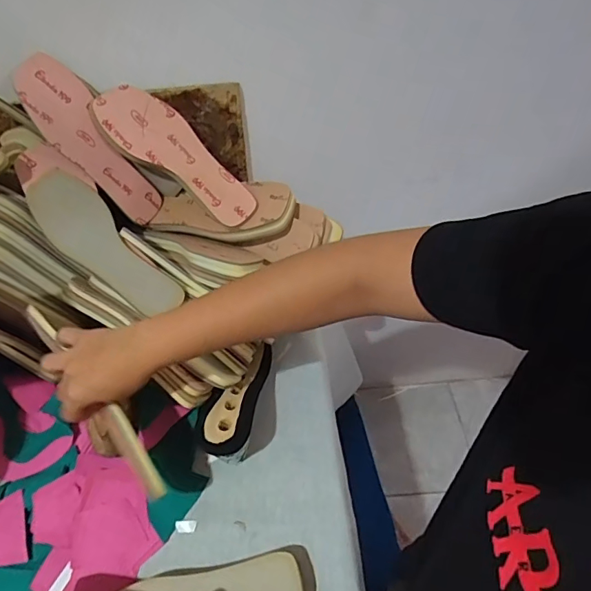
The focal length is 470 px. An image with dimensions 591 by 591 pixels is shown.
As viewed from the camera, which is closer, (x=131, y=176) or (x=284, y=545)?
(x=284, y=545)

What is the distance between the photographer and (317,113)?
2.183 feet

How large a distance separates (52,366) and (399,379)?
45.14 inches

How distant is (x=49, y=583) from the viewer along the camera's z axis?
488 mm

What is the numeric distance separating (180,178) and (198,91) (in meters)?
0.121

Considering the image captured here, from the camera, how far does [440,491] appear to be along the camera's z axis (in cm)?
125.6

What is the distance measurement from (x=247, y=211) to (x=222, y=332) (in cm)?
25.0

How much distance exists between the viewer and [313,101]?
0.631 metres

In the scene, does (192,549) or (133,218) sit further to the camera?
(133,218)

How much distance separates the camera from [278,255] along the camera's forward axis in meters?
0.647

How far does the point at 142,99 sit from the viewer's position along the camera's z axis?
581 millimetres

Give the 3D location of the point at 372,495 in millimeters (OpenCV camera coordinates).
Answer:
(188, 488, 1157)

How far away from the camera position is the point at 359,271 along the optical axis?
36.9cm

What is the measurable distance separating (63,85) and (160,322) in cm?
36.3

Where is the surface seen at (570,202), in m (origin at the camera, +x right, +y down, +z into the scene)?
(0.148, -0.050, 0.260)

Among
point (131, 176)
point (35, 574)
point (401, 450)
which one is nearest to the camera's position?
point (35, 574)

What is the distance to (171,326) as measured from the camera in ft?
1.328

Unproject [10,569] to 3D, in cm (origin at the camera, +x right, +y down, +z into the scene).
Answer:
(-30.5, 29.3, 48.5)

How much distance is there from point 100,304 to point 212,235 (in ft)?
0.563

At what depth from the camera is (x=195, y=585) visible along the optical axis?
0.463 m

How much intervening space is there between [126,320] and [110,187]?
187 millimetres

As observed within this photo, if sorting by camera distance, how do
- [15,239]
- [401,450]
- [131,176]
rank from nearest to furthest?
1. [15,239]
2. [131,176]
3. [401,450]
